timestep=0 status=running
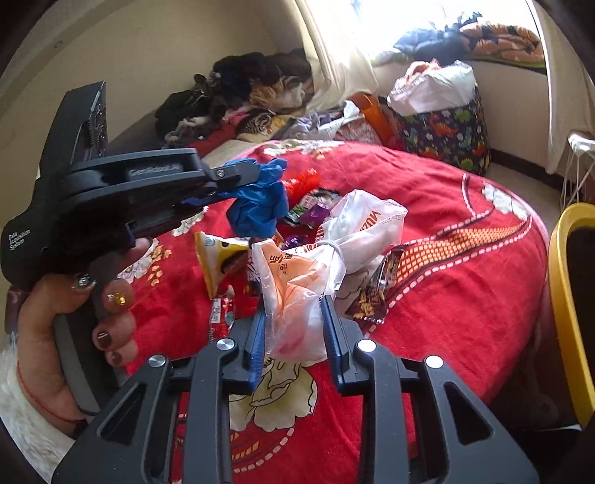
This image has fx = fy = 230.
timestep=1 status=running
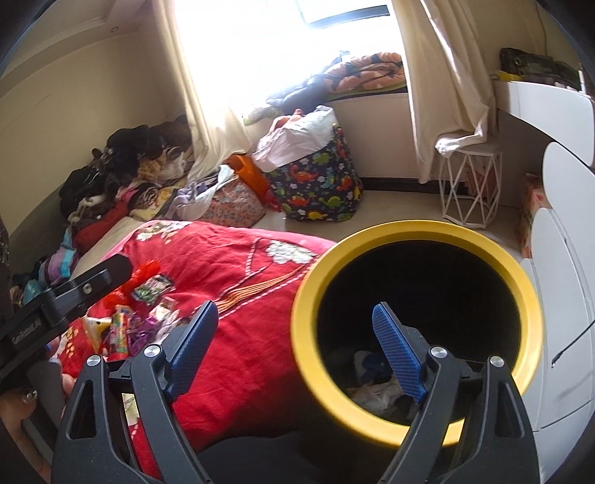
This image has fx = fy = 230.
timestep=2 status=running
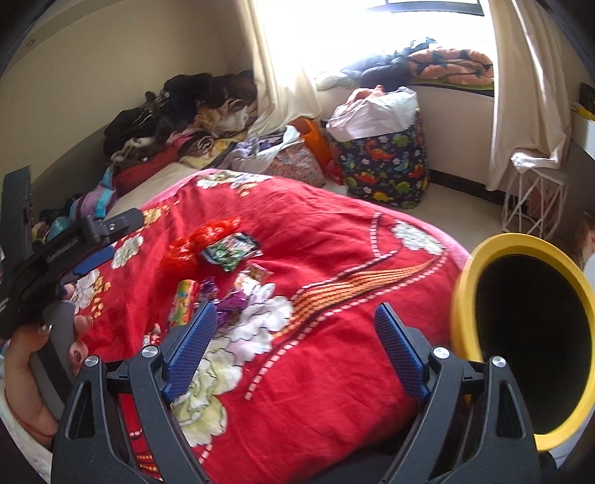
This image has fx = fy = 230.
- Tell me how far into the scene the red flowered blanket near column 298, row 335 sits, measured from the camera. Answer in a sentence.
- It's roughly 8.2 in from the lens.
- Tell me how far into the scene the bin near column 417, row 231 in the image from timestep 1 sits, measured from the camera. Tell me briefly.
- 10.7 in or so.
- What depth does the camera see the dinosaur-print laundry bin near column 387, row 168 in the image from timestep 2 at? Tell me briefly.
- 39.8 in or so.
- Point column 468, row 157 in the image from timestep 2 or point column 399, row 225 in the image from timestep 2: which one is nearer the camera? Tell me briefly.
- point column 399, row 225 in the image from timestep 2
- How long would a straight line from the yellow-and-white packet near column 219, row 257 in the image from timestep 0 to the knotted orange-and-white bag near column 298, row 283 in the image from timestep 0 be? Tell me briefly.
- approx 6.1 in
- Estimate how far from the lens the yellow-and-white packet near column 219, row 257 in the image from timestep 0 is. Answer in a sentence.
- It's roughly 9.7 in from the lens.
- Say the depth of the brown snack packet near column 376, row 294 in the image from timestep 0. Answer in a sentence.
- I'd say 7.0 in.
